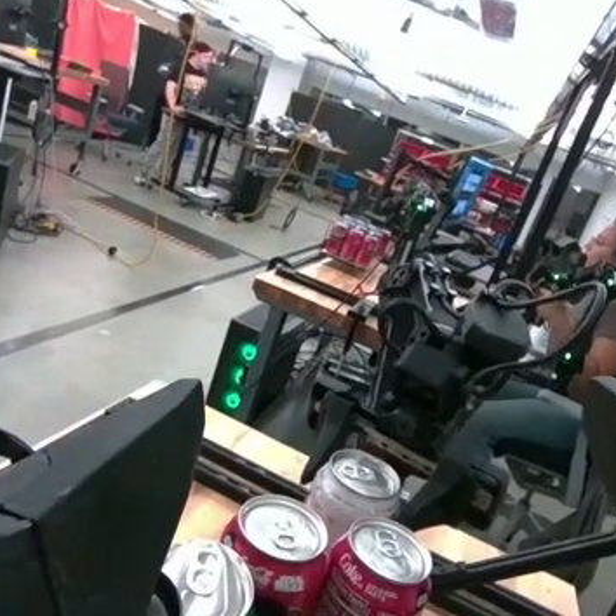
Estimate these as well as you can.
Question: how far from the silver can at 354,488 are the gripper tips right now
Use meters. Tell me briefly.
Answer: Straight-line range from the fingertips to the silver can at 354,488: 0.313 m.

Question: The red can at 381,562 within 0.13 m of the fingers' ends? (yes/no)
Answer: No.

